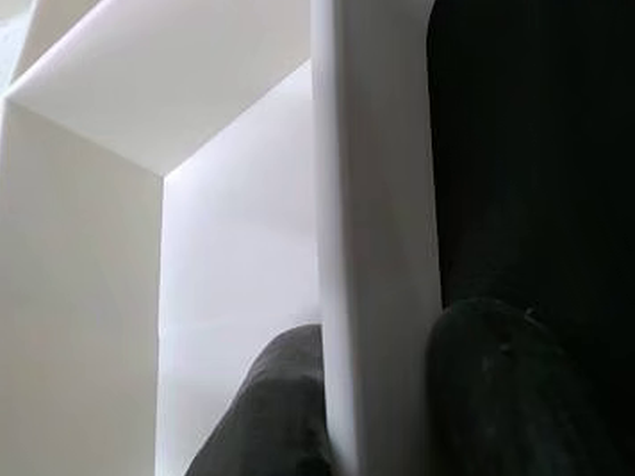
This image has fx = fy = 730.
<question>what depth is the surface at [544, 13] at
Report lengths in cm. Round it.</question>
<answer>around 11 cm</answer>
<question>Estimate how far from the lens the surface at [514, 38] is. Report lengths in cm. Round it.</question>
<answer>around 12 cm</answer>
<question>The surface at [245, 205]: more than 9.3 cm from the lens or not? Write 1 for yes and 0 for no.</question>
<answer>1</answer>
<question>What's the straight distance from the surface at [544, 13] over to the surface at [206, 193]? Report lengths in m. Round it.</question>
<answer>around 0.07 m</answer>
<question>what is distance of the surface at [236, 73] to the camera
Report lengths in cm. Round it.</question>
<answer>around 14 cm</answer>
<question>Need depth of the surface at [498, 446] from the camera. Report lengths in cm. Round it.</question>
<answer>around 6 cm</answer>
